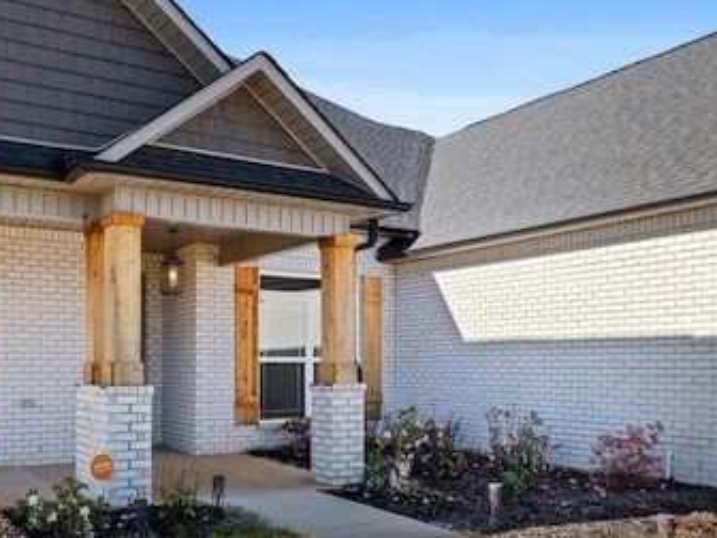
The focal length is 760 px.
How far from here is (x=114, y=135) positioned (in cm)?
886

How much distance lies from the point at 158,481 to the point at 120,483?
1727mm

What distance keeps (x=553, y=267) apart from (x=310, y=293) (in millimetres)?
3820

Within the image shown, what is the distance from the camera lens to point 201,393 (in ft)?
35.7

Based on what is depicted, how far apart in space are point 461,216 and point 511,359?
2.61 meters

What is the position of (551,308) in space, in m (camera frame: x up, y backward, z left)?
(-0.58, -11.24, -2.72)

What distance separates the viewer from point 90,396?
7329 millimetres

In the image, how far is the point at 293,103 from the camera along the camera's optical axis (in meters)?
8.59

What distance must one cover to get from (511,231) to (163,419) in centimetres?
597

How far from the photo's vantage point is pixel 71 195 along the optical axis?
775cm

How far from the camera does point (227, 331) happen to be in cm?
1124

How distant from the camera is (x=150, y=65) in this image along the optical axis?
9.29 m

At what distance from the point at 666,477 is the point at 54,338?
7940 millimetres

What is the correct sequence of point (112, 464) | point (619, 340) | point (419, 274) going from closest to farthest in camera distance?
point (112, 464)
point (619, 340)
point (419, 274)

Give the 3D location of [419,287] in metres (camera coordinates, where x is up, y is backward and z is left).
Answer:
(-0.33, -13.46, -1.02)

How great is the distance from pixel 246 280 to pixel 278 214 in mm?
3252

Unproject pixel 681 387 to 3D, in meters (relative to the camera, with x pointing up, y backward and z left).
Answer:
(-1.45, -9.62, -3.88)

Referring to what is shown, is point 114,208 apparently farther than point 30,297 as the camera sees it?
No

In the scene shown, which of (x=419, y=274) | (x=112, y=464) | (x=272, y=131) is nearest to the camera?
(x=112, y=464)

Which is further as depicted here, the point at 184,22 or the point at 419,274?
the point at 419,274

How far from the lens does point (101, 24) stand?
9002mm

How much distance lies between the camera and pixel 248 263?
11521mm

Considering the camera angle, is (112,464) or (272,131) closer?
(112,464)
